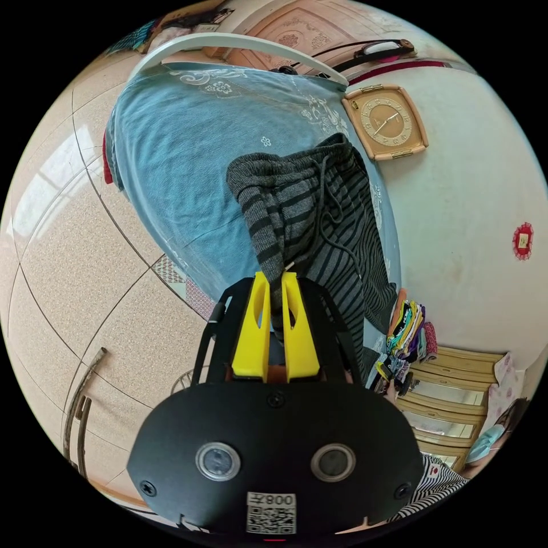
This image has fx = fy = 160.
<question>So how far away from us is the spot at column 287, row 389 in this picture (inches)? A rough figure will do. Return JSON.</question>
<answer>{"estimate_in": 2}</answer>
<question>How far from the camera would you say the spot at column 404, row 315 is (inches)? A rough figure will do. Return JSON.</question>
<answer>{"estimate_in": 44}</answer>
<question>In this photo, does the spot at column 378, row 385 lie less than 19 inches from the point the shot was taken from? Return JSON.</question>
<answer>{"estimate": false}</answer>
<question>checking depth order, the spot at column 241, row 150 or the spot at column 135, row 229 nearer the camera? Return JSON.</question>
<answer>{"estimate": "spot at column 241, row 150"}</answer>
<question>From where this photo was taken, how far away is the spot at column 281, row 144 (inches)? A rough figure will do. Return JSON.</question>
<answer>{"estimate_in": 12}</answer>
<question>The spot at column 218, row 214 is how far from the camera (inches)? A rough figure will do. Return JSON.</question>
<answer>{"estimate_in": 10}</answer>
<question>Distance from the spot at column 287, row 389 to the spot at column 135, row 229 (inches)? A rough figure will do. Return JSON.</question>
<answer>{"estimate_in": 42}</answer>
